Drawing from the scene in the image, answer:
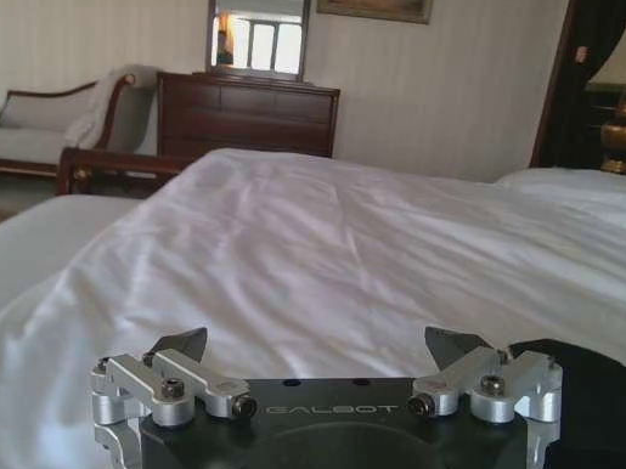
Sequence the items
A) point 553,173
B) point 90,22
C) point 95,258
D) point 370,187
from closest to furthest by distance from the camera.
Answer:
point 95,258 < point 370,187 < point 553,173 < point 90,22

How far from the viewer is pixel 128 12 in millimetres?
3263

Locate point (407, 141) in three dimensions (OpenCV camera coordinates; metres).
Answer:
(0.711, -0.700, 3.634)

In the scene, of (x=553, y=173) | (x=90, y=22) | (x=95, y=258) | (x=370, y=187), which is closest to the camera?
(x=95, y=258)

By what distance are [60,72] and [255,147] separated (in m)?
1.584

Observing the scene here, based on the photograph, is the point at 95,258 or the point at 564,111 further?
the point at 564,111

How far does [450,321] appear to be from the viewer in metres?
0.590

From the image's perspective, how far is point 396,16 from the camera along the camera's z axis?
11.072ft

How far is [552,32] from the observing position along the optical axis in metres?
3.475

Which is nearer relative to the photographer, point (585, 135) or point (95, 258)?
point (95, 258)

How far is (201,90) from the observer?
299.8 centimetres

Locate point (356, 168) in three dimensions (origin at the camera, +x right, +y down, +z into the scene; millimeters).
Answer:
(140, -214, 1553)

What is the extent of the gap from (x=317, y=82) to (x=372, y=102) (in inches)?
16.95

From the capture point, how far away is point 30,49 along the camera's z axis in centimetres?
328.7

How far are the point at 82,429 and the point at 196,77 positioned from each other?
2.923 metres

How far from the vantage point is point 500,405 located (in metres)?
0.133

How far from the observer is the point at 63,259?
1036 millimetres

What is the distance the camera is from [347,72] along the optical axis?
136.57 inches

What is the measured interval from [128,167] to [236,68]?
6.619ft

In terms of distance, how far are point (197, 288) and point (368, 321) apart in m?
0.202

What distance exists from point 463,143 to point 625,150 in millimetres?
1348

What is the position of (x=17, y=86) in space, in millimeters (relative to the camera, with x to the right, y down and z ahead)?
(-2143, -1073, 3349)
